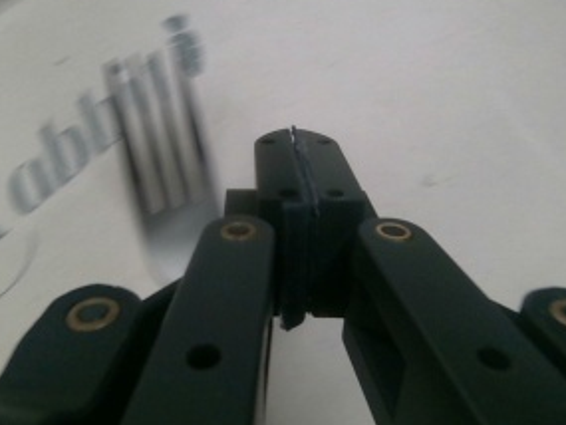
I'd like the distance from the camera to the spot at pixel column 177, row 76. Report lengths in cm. It's 12.7 cm away.
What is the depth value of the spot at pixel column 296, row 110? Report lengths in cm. The camera is 13.5 cm from the spot at pixel column 296, row 110.
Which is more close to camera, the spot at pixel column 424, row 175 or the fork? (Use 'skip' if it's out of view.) I'd say the fork.
